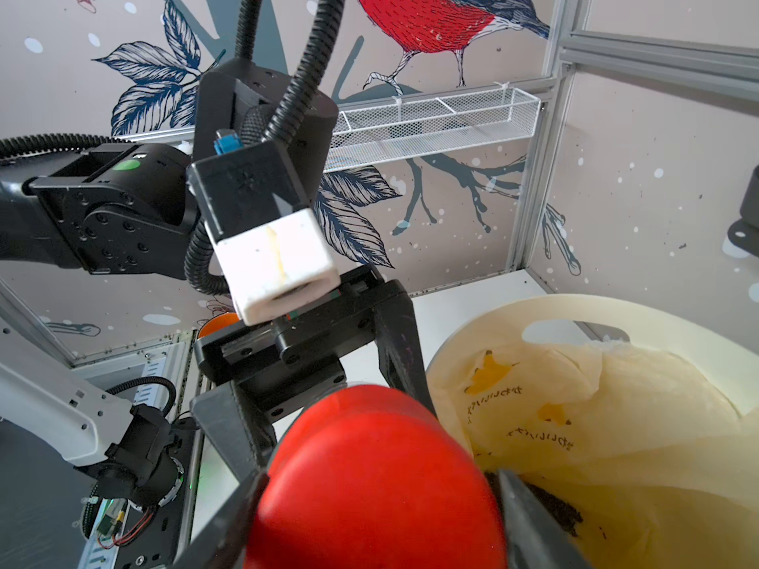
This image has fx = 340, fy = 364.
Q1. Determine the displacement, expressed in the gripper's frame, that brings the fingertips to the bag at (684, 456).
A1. Right: 24.4 cm, down: 14.1 cm, forward: 12.7 cm

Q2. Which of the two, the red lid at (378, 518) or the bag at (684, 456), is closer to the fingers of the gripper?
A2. The red lid

